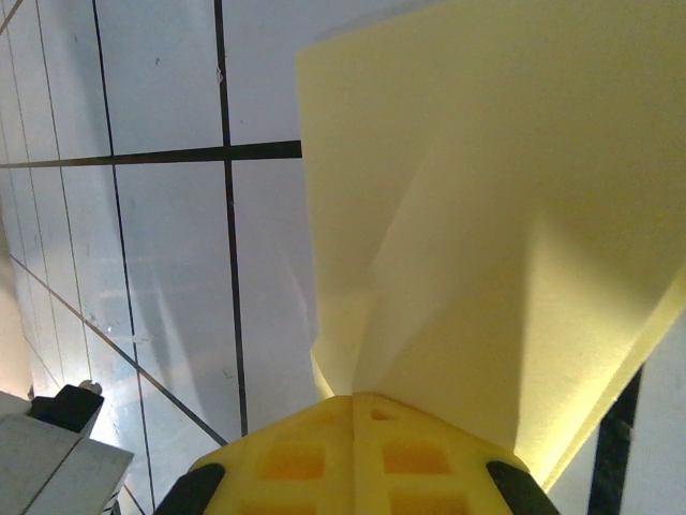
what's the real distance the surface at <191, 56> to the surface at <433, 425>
approx. 0.120 m
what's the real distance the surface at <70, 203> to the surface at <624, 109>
approx. 0.286 m
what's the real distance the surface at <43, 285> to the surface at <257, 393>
approx. 0.336 m
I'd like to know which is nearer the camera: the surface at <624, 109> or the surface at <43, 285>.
the surface at <624, 109>
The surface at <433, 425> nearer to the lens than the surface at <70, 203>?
yep
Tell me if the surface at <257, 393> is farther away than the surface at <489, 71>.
yep
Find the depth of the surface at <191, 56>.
approx. 0.125 m
